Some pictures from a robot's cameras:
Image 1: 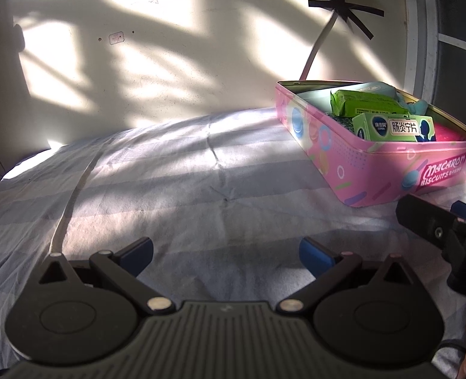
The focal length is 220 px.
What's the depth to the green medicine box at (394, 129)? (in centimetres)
18.5 cm.
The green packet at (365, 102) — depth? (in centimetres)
24.5 cm.
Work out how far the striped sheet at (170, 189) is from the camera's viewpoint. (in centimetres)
25.2 cm.
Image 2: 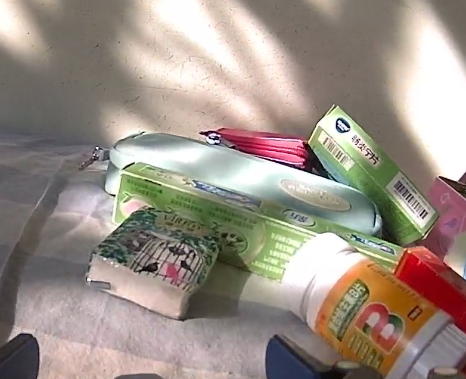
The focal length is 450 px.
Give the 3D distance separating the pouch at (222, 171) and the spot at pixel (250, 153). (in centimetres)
6.5 cm.
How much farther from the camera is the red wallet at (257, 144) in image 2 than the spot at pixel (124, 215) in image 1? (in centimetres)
16.2 cm.
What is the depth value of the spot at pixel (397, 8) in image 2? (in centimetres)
42.6 cm.
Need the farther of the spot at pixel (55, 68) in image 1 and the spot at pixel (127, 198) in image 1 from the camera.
The spot at pixel (55, 68) in image 1.
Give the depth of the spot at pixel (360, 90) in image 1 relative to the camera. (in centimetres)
33.2 cm.
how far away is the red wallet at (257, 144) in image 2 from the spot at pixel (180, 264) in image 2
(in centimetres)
18.3 cm.
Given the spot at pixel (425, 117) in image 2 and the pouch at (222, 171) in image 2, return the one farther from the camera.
The spot at pixel (425, 117) in image 2.
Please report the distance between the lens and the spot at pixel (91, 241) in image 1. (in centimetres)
19.2 cm.
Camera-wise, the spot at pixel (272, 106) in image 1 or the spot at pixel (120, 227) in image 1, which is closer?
The spot at pixel (120, 227) in image 1.
